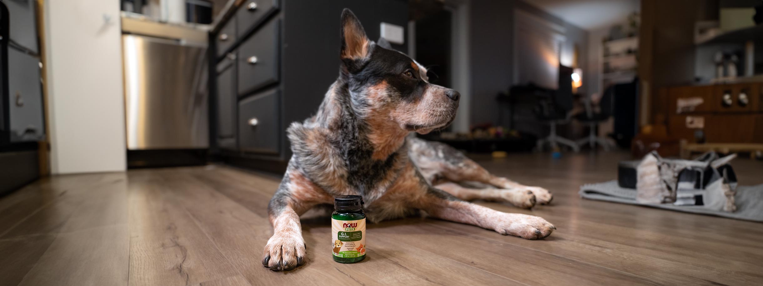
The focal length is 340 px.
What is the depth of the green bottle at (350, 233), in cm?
83.4
